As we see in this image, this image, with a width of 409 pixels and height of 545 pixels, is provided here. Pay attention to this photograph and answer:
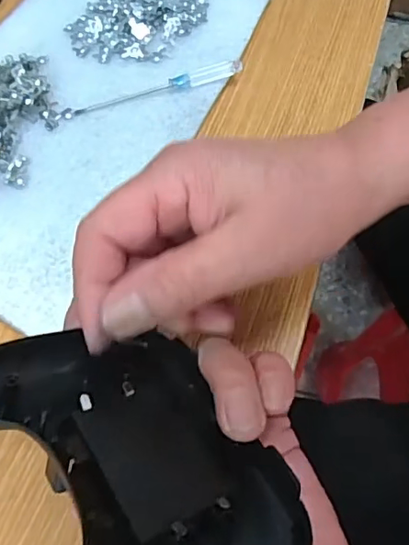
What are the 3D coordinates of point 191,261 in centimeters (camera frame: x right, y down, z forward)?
(-0.5, -0.6, 19.8)

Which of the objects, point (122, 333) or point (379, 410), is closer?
point (122, 333)

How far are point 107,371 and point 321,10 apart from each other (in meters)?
0.334

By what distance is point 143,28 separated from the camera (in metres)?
0.378

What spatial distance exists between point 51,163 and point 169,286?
0.590ft

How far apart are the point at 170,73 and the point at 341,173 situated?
202 mm

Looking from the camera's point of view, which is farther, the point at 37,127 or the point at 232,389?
the point at 37,127

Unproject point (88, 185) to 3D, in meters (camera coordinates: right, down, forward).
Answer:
(-0.073, -0.057, 0.327)

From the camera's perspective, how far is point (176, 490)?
187 millimetres

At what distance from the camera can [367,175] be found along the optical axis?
0.213 meters

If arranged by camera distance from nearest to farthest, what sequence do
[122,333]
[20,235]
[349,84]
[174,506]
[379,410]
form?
[174,506], [122,333], [20,235], [349,84], [379,410]

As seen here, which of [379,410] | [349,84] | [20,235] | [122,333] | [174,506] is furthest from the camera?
[379,410]

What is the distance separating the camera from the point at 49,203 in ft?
1.063

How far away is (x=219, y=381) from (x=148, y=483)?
0.040m

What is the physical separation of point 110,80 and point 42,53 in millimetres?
62

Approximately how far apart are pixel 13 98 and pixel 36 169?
5.5cm

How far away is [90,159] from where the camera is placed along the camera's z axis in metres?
0.335

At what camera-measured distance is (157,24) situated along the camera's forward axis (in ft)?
1.246

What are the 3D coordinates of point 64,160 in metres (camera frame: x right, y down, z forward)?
(-0.091, -0.076, 0.336)

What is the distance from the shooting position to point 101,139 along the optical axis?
340 millimetres

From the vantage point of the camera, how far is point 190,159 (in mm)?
201

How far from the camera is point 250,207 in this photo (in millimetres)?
198
